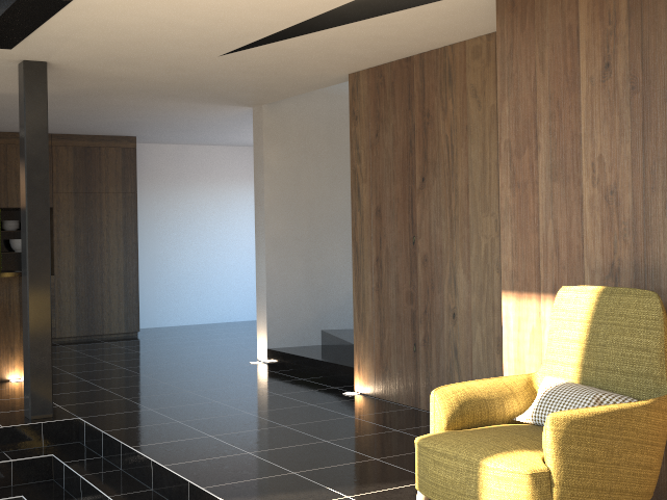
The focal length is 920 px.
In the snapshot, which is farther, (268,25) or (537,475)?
(268,25)

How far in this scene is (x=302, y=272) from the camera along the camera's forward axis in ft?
32.0

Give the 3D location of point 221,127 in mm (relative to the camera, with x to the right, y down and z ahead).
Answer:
(-1412, -1542, 11491)

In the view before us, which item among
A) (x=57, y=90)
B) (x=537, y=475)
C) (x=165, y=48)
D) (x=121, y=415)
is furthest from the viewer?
(x=57, y=90)

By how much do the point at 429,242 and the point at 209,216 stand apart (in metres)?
7.42

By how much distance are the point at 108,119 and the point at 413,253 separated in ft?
15.8

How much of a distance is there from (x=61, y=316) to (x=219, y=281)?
2814 millimetres

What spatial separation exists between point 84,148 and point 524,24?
8.26m

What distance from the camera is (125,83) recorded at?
26.1 feet

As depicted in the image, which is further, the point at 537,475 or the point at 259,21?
the point at 259,21

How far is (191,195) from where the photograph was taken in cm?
1370

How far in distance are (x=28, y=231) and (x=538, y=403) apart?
425cm

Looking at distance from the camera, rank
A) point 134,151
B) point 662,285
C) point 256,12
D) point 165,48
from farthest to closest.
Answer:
point 134,151 → point 165,48 → point 256,12 → point 662,285

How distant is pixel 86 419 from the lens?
22.4ft

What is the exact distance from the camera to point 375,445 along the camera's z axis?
5917mm

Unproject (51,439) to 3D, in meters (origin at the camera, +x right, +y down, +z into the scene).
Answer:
(-2.08, 1.40, 6.76)

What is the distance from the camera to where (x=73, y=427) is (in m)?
6.85

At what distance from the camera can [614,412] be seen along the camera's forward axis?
11.9ft

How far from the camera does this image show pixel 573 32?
4585 millimetres

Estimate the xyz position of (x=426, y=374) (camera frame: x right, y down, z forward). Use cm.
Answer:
(69, 94, 700)

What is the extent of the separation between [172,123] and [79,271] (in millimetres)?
2481

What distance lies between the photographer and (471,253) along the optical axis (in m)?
6.52

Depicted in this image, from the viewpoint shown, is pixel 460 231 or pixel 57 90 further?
pixel 57 90
